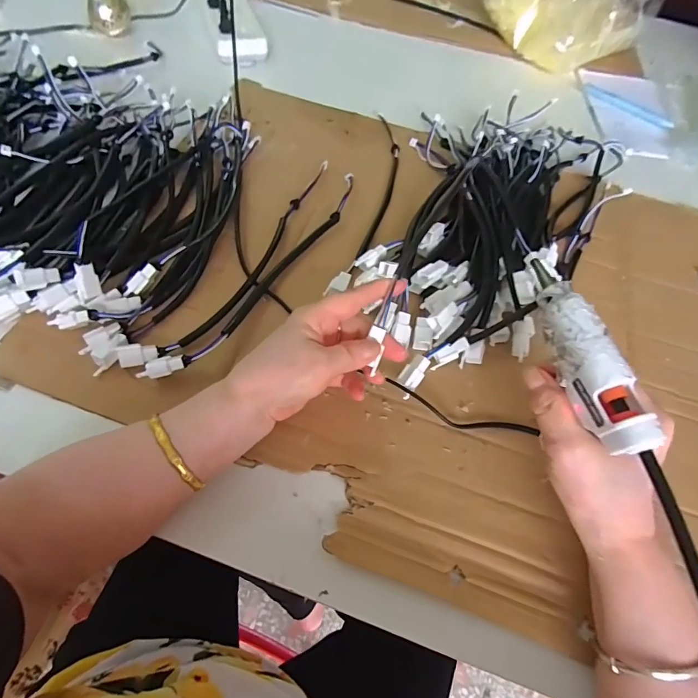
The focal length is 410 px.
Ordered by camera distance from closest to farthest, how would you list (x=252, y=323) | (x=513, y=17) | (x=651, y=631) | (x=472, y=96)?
(x=651, y=631), (x=252, y=323), (x=472, y=96), (x=513, y=17)

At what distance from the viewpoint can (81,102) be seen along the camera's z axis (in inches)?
19.65

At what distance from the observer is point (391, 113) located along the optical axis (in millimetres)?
624

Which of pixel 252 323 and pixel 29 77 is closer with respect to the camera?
pixel 252 323

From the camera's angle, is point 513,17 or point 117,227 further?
point 513,17

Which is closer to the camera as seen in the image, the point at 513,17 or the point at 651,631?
the point at 651,631

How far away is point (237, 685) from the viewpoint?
285 mm

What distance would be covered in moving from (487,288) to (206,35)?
0.611 metres

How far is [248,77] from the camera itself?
2.049ft

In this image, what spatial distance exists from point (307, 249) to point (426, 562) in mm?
310

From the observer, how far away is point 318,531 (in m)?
0.296

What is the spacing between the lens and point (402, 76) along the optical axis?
2.229 ft

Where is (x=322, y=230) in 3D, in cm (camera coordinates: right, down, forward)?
(-3.2, -12.5, 45.0)

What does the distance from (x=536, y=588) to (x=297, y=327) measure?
0.804ft

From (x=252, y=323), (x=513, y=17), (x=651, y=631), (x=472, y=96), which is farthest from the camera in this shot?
(x=513, y=17)

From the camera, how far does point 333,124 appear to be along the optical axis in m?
0.581

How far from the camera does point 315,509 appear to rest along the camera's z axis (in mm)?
303

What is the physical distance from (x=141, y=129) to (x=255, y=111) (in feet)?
0.519

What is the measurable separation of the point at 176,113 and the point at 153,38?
0.257 metres

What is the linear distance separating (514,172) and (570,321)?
1.159 feet

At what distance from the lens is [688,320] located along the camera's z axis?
473mm

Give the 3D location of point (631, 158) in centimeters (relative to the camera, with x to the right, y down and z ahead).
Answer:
(39.9, -26.9, 65.3)

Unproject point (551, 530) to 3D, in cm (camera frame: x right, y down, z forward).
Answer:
(14.6, 13.5, 30.9)
